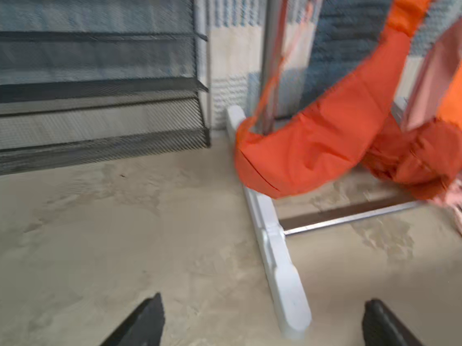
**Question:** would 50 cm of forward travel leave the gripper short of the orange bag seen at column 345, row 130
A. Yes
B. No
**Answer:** B.

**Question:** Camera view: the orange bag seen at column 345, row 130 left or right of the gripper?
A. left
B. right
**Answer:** B.

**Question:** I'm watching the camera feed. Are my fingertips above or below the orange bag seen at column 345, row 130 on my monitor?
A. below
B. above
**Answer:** A.

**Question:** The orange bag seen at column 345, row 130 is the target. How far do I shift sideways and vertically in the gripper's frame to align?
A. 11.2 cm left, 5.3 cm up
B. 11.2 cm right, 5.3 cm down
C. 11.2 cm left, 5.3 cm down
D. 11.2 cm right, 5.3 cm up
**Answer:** B.

